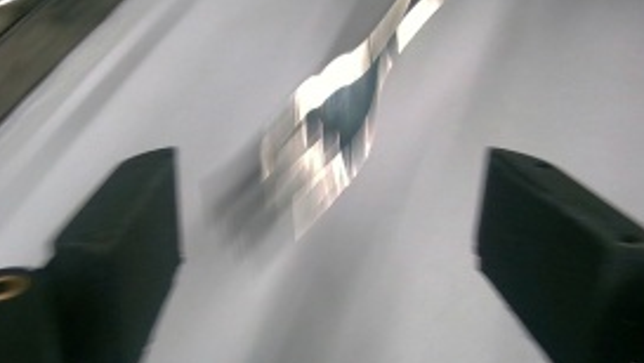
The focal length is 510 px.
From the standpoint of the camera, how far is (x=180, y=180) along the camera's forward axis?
187 mm

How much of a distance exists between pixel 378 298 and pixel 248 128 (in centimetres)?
8.2

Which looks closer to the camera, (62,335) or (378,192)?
(62,335)

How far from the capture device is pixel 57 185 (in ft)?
0.59

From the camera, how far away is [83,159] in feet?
0.61

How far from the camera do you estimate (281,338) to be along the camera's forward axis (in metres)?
0.16

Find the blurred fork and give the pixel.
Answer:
(350, 116)

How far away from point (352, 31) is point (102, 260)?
199mm

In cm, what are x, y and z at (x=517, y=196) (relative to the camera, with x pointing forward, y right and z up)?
(9.0, 3.3, -0.2)

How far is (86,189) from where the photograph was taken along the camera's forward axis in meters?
0.18

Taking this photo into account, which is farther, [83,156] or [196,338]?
[83,156]

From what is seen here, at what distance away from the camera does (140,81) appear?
20.8 centimetres

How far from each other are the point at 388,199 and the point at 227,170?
61mm

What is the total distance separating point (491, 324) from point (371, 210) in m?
0.05

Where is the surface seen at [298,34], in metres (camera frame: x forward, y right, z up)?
(0.234, -0.011, 0.069)

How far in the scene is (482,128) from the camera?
0.22 meters

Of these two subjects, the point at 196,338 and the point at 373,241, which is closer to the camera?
the point at 196,338

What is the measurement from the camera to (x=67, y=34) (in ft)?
0.66
